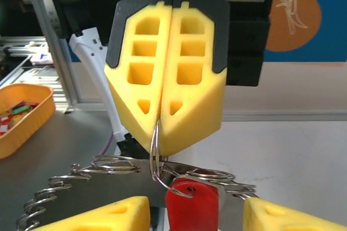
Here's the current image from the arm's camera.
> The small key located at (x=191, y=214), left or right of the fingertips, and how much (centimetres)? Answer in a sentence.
I'd say 0.2 cm left.
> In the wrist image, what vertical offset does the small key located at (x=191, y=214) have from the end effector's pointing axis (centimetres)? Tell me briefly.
1.0 cm down in the tool frame.
